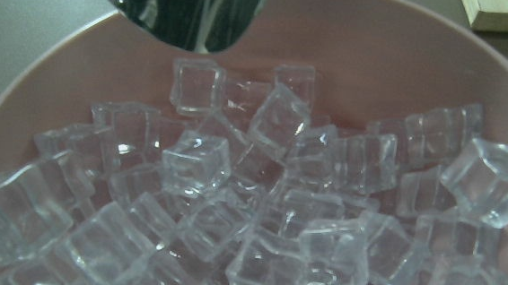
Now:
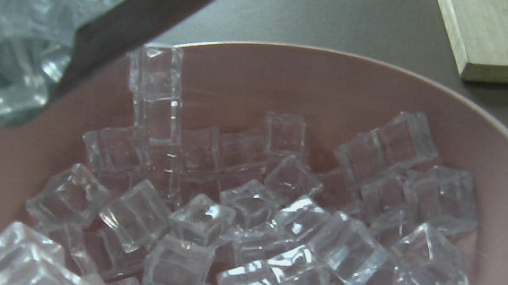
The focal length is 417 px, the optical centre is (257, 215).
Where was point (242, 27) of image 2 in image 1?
out of view
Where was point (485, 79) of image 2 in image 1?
[496, 28]
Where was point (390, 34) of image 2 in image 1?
out of view
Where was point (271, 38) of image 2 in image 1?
out of view
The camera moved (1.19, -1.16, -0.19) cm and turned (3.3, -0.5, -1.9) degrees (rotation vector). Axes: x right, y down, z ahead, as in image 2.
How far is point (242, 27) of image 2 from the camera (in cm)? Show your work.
In image 1: out of view, so can't triangulate
Depth by eye ~ 37.2 cm
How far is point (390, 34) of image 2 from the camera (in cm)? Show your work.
In image 1: out of view, so can't triangulate
Depth by eye ~ 35.9 cm
